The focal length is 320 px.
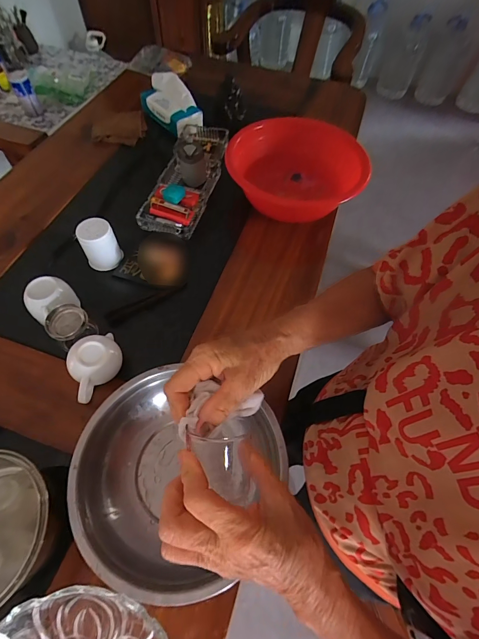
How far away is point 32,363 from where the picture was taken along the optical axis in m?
0.525

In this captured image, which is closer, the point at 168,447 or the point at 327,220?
the point at 168,447

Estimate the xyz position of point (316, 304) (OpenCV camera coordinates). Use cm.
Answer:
(7.9, -1.5, 33.1)

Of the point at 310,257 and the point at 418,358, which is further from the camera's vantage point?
the point at 310,257

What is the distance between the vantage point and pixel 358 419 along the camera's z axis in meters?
0.361

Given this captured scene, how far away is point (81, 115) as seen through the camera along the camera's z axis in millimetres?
837

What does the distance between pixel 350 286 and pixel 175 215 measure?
443mm

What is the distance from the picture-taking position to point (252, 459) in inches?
10.58

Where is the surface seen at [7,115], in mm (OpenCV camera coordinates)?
(-821, -720, 1139)

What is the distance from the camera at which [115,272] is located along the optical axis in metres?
0.637

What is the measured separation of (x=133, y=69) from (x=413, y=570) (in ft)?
4.330

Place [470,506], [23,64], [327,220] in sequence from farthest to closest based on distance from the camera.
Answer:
[23,64] > [327,220] > [470,506]

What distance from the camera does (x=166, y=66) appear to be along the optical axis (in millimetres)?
1014

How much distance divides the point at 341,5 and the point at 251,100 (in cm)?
109.5

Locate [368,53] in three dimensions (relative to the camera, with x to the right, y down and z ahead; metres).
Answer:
(0.857, -1.767, 2.138)

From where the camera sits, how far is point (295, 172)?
0.771 metres

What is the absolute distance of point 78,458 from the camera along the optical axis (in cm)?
40.1

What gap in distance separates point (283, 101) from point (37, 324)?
1046 millimetres

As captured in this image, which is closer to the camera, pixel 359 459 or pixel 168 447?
pixel 359 459

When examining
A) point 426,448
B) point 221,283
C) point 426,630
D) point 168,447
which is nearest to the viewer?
point 426,448

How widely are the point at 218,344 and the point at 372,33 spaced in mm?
2678

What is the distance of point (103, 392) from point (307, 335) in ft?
1.160

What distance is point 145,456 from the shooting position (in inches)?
18.10
